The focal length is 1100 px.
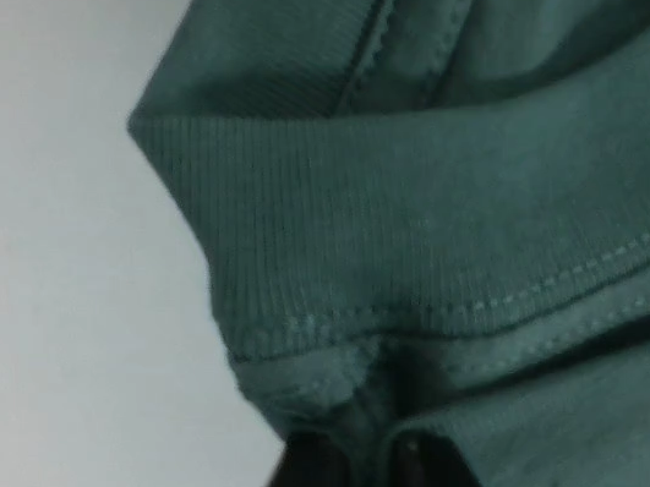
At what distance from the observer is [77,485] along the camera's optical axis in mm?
207

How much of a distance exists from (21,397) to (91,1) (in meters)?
0.07

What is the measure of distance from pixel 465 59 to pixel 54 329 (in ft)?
0.28

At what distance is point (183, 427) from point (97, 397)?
0.64 inches

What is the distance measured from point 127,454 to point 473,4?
0.10 meters

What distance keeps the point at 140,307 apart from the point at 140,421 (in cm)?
2.4

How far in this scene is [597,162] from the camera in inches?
6.70

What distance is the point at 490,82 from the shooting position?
0.17m

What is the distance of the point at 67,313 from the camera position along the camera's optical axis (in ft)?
0.62

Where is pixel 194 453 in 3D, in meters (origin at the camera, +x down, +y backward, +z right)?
(0.039, -0.204, -0.024)

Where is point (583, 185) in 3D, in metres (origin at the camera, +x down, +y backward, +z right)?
(-0.009, -0.170, 0.040)

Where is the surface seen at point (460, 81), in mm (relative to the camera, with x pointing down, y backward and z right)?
(-24, -166, 20)

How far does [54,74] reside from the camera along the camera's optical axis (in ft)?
0.55

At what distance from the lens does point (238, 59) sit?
157 millimetres

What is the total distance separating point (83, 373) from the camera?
0.20 metres

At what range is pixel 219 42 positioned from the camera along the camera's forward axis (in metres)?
0.16

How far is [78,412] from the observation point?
7.84 inches
